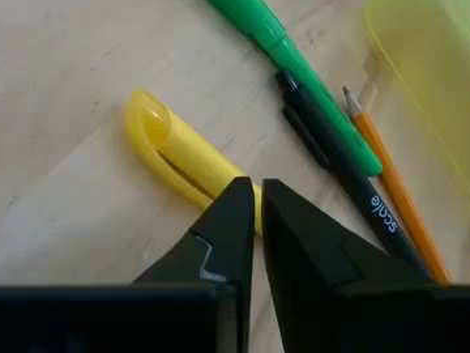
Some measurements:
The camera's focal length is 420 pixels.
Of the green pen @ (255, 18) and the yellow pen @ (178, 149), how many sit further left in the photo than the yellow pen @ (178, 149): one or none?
none
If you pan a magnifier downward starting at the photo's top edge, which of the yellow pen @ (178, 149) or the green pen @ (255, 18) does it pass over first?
the green pen
